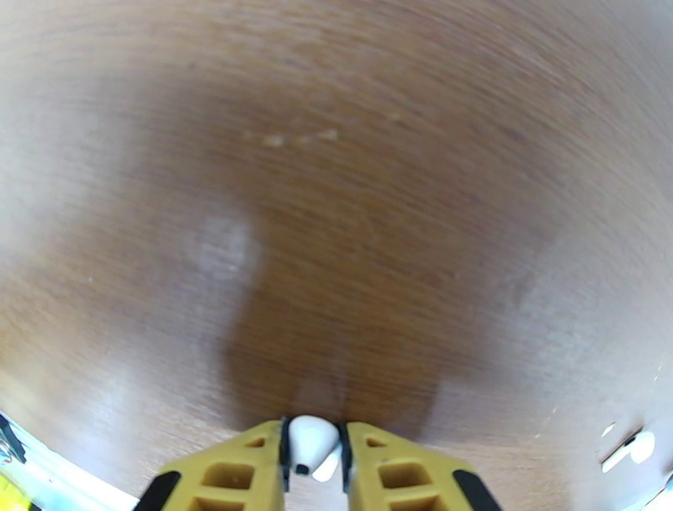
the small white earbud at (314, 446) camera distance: 80 millimetres
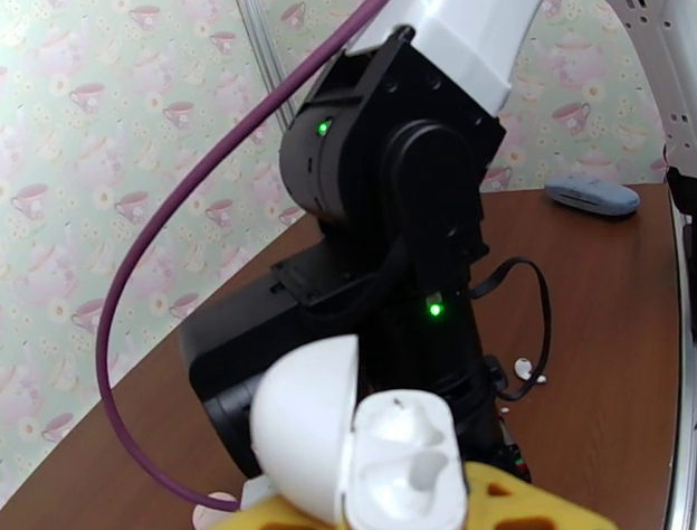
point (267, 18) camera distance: 925 millimetres
